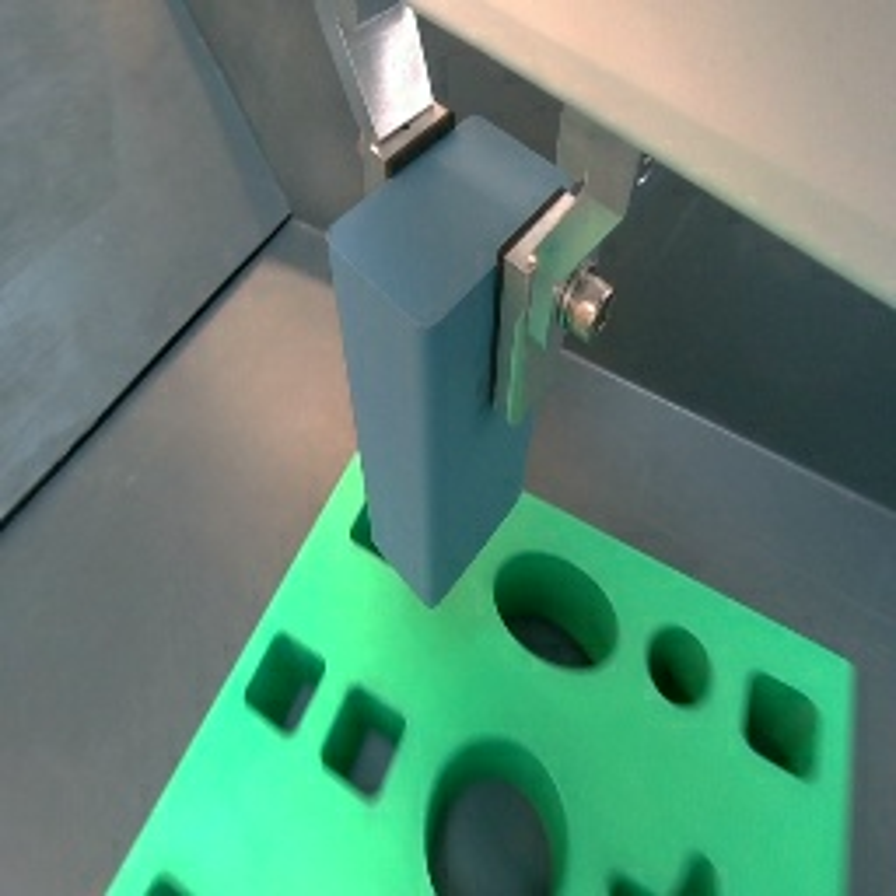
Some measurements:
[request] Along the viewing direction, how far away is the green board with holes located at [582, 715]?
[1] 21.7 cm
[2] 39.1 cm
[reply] [1] 21.7 cm
